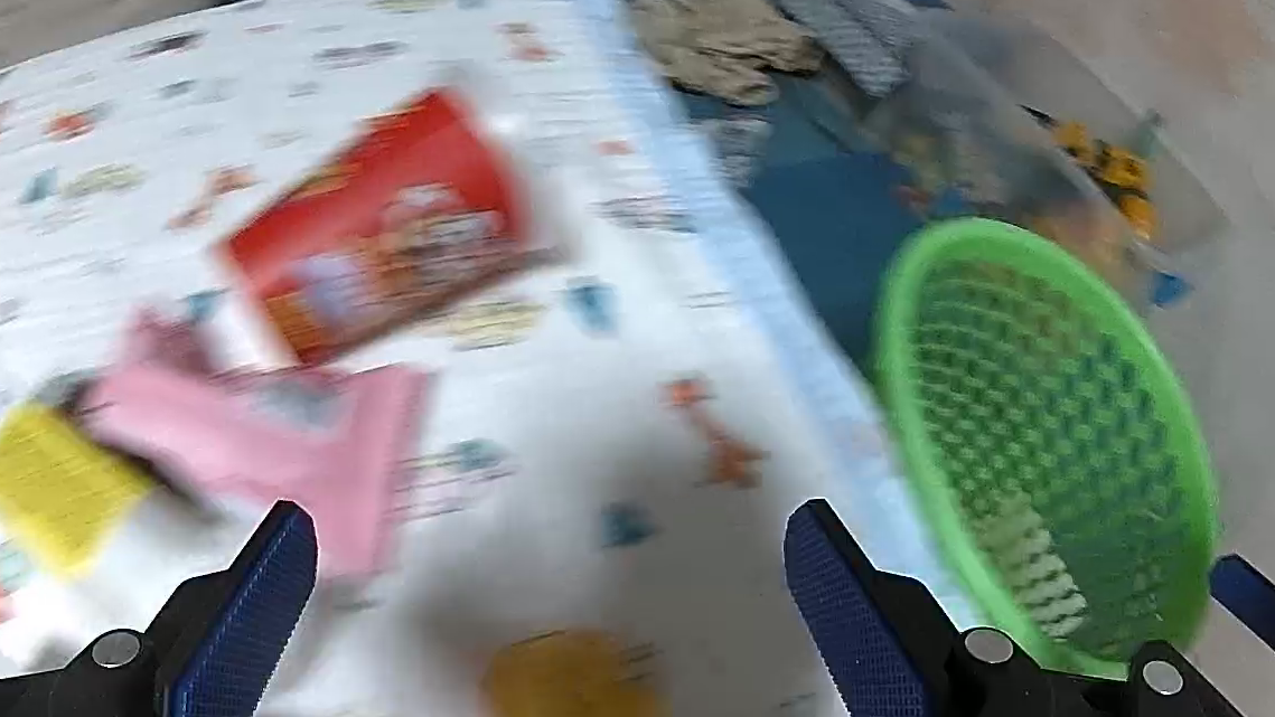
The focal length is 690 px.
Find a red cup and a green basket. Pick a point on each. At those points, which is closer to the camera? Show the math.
Red cup: pixel (413, 214), depth ≈ 23.2 cm
Green basket: pixel (1041, 421), depth ≈ 39.3 cm
Comparison: 23.2 < 39.3
Closer: red cup
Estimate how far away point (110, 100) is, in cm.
36.0
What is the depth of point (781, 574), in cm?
22.6
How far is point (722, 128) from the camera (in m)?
0.866
